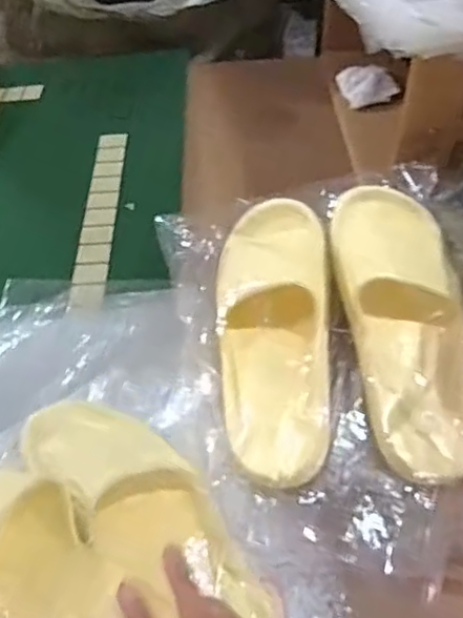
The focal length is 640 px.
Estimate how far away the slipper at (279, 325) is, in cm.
57.6
